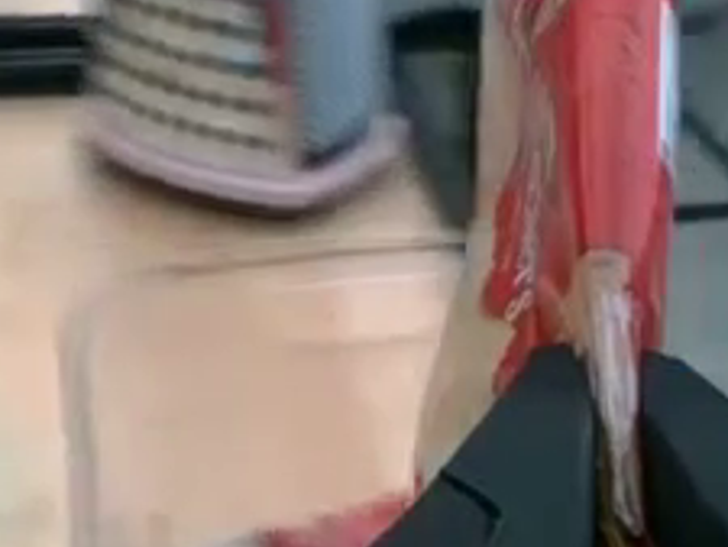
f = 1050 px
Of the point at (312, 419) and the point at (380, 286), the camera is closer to the point at (312, 419).
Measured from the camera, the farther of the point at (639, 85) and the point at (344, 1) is the point at (344, 1).
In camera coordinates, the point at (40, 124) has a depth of 61.2 cm.
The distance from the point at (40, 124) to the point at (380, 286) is 23.8 cm.
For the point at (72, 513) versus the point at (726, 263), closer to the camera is the point at (72, 513).
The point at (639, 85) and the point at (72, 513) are 32.0 cm apart.
